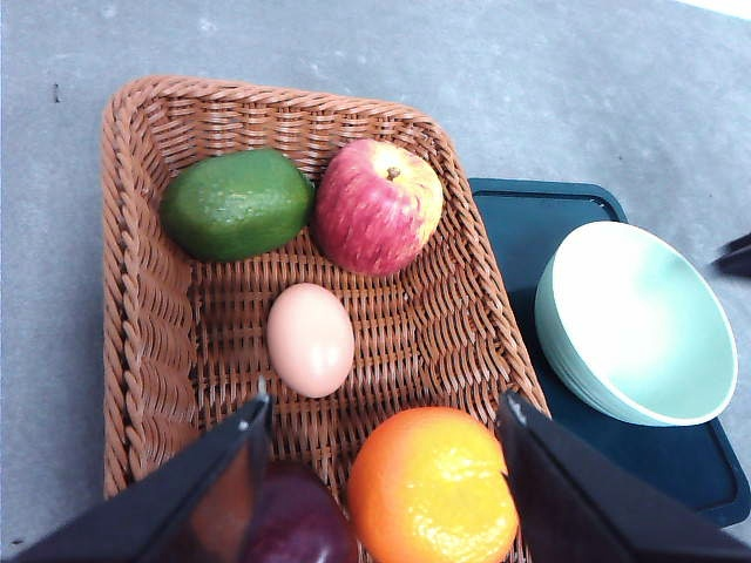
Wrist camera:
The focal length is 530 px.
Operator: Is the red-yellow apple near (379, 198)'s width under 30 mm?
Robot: no
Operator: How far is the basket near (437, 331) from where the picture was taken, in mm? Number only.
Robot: 316
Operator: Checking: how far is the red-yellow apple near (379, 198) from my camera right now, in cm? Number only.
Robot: 27.5
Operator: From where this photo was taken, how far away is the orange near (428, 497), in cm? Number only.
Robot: 22.2
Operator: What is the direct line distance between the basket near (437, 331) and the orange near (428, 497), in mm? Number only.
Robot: 112
